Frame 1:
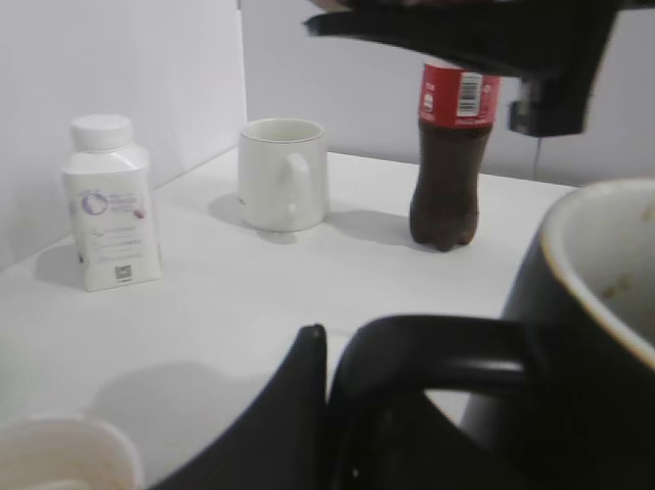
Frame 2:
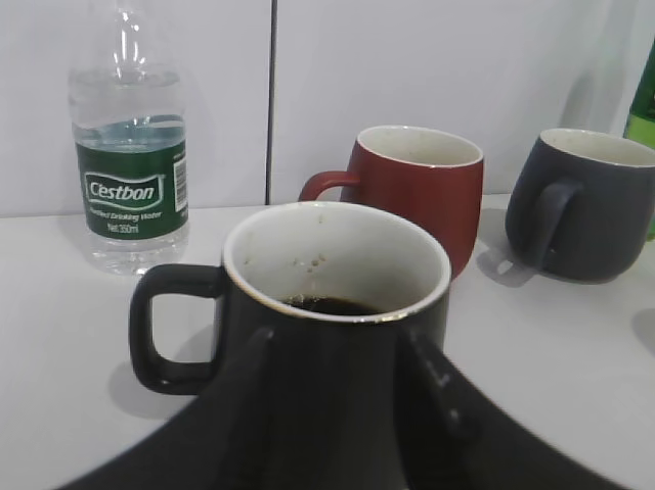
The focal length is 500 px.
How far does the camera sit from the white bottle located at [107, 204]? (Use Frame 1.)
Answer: approx. 36.0 centimetres
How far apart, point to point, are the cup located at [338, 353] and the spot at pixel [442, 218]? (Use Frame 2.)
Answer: approx. 15.8 centimetres
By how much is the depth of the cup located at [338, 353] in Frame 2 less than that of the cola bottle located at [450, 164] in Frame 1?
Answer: 28.2 centimetres
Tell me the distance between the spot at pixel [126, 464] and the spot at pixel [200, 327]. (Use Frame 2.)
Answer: approx. 20.6 centimetres
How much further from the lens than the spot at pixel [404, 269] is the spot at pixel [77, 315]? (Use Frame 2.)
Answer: approx. 7.3 centimetres
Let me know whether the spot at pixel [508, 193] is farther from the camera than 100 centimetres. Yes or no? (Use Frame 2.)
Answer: no
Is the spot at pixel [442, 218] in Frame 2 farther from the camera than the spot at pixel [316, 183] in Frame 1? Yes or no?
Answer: no
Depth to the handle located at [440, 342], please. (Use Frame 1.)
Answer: approx. 7.6 centimetres
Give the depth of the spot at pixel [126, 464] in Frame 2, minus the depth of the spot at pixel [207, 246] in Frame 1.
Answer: -38.5 centimetres
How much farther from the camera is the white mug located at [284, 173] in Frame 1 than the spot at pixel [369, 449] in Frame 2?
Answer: 28.6 centimetres
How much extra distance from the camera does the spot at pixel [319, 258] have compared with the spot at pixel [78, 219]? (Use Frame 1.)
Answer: approx. 7.6 centimetres
